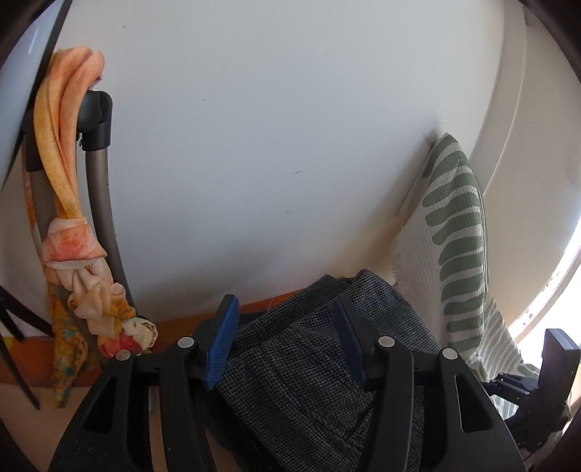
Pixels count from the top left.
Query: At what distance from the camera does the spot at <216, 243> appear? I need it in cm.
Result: approx. 25.2 centimeters
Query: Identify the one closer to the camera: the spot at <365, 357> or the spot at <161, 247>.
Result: the spot at <365, 357>
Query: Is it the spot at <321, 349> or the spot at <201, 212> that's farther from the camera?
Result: the spot at <201, 212>
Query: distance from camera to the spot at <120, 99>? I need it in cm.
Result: approx. 10.5 centimeters
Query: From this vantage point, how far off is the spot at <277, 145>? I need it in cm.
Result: approx. 21.6 centimeters
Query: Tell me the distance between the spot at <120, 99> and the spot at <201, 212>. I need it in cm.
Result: approx. 14.0 centimeters
